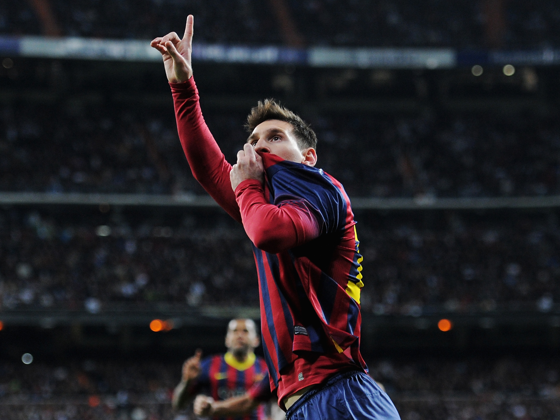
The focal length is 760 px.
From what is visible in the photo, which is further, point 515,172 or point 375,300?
point 515,172

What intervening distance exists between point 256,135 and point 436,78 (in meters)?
38.7

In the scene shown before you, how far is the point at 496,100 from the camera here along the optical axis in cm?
4100

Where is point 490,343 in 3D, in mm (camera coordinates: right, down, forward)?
(9351, 5958, 33707)

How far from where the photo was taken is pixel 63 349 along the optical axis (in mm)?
31086

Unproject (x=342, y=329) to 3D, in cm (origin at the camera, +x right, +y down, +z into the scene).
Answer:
(25, 48, 302)

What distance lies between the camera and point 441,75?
40.4 m

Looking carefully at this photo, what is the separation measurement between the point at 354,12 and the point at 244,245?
47.6 feet

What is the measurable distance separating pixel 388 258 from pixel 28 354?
1569 centimetres

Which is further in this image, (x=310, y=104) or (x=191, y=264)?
(x=310, y=104)

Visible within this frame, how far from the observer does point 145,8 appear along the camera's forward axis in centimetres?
3721

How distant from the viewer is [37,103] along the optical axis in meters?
37.3

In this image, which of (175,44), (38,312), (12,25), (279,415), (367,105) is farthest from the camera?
(367,105)

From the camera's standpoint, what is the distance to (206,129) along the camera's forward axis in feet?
11.6

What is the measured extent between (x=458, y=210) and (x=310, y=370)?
1430 inches

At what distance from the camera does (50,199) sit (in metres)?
33.4

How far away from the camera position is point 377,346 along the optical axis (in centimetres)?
3328

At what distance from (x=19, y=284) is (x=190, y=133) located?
28025mm

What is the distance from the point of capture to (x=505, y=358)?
32.8m

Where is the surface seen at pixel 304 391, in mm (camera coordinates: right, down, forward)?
(100, 729, 3040)

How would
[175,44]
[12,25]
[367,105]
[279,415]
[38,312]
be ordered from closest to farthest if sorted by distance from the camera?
[175,44]
[279,415]
[38,312]
[12,25]
[367,105]

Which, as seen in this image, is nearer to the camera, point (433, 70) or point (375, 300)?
point (375, 300)

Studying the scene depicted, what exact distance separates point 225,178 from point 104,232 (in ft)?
100
